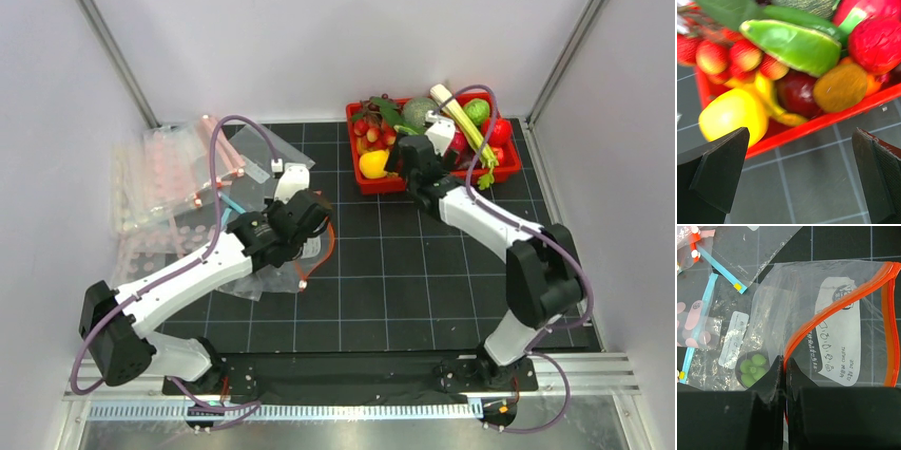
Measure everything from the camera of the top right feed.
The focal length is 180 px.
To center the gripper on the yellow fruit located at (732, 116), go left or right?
I'd say left.
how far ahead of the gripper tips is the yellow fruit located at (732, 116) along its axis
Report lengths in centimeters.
Around 4.2 cm forward.
